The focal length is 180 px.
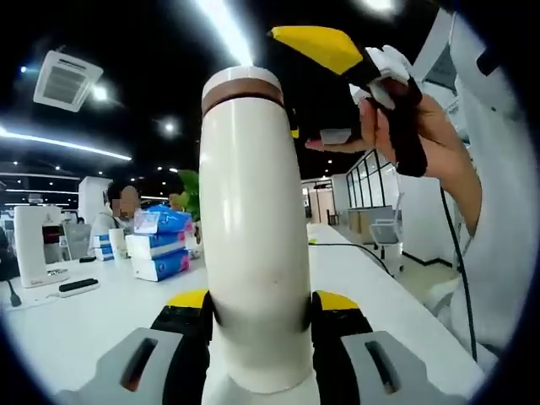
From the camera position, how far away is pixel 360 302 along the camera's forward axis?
223 mm
